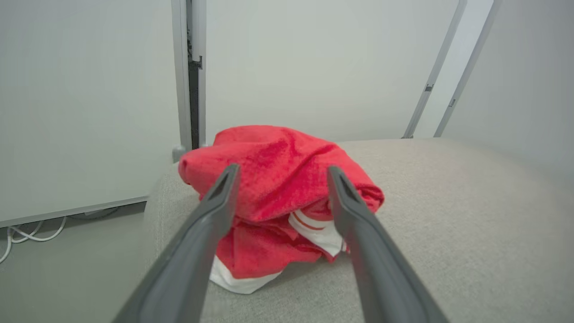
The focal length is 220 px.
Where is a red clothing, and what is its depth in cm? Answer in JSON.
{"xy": [278, 147], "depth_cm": 18.9}
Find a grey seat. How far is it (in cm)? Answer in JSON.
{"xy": [448, 201], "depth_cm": 36.7}
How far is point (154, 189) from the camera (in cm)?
37.8
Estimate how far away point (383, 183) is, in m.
0.389
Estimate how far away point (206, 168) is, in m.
0.161
